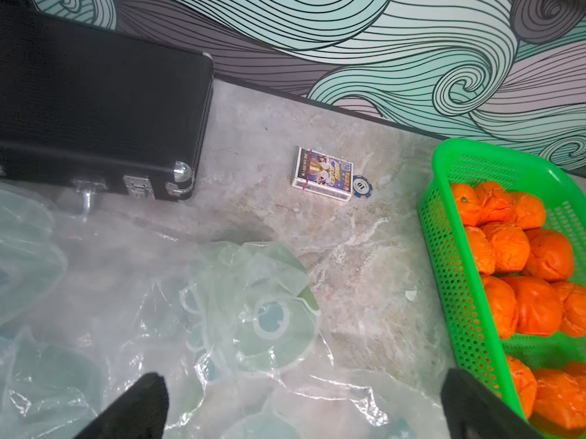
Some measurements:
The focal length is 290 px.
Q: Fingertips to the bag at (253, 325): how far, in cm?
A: 23.4
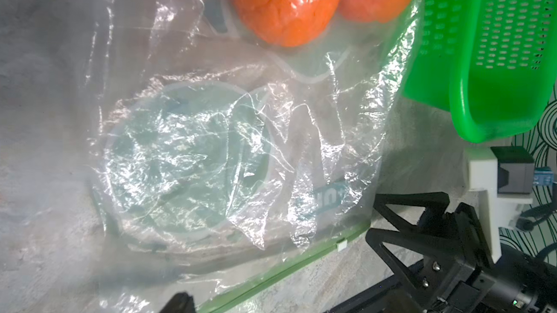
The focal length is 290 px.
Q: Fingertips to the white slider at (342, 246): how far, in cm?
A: 23.1
